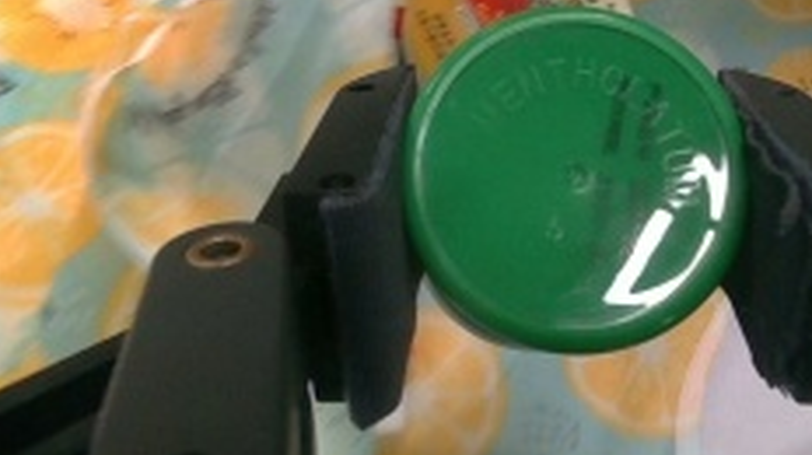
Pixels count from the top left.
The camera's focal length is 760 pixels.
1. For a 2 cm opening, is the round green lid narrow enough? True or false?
false
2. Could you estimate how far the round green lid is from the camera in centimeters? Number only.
7.8
